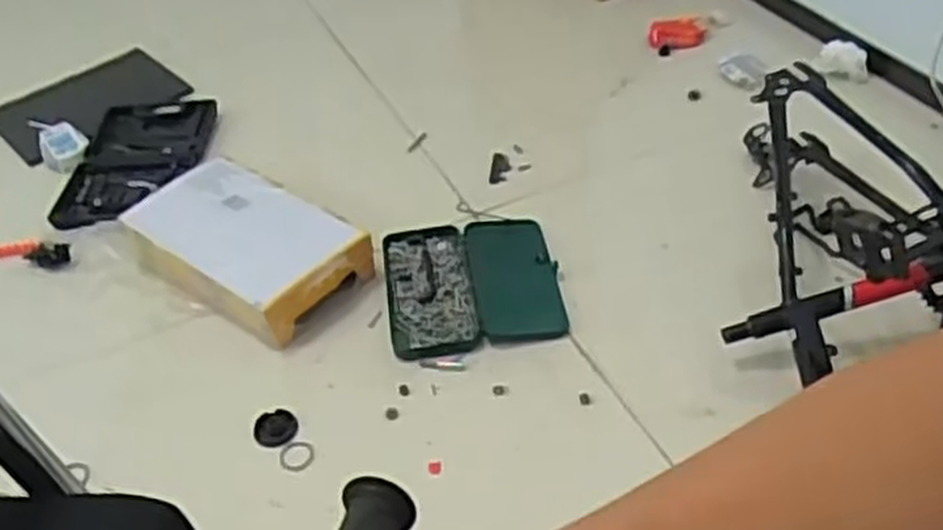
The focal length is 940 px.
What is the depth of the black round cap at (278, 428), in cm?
120.5
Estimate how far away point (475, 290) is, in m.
1.339
